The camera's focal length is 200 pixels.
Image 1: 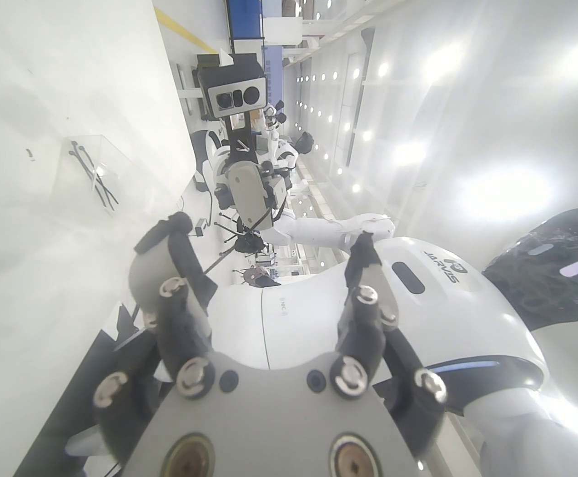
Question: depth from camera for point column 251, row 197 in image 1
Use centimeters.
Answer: 17.9 centimeters

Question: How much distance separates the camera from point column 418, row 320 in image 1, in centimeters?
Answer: 31.7 centimeters

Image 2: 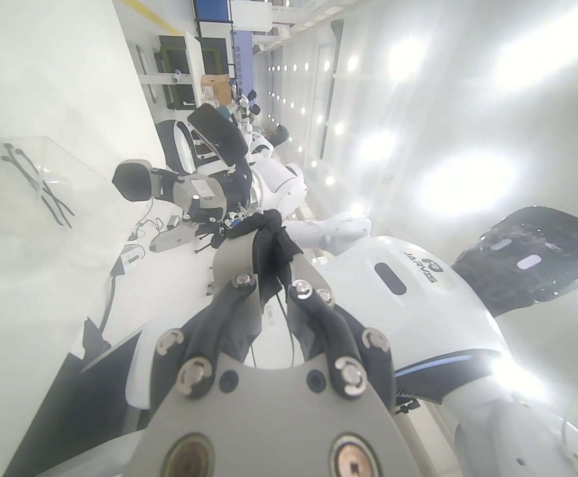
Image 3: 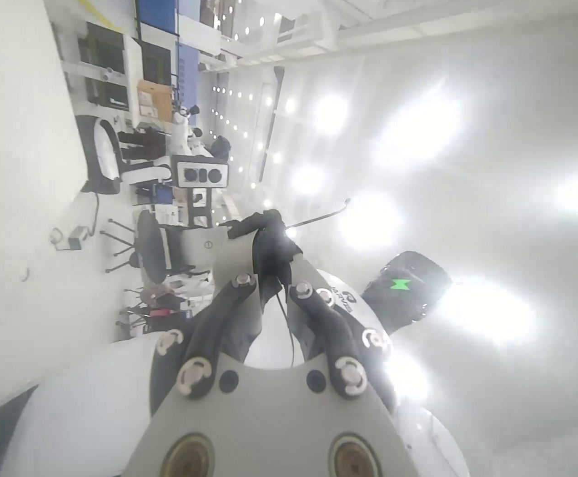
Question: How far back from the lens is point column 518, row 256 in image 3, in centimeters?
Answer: 304.2 centimeters

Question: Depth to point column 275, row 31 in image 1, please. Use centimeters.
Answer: 489.1 centimeters

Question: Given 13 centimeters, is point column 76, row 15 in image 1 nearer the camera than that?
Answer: No

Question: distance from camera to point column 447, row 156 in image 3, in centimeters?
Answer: 341.6 centimeters

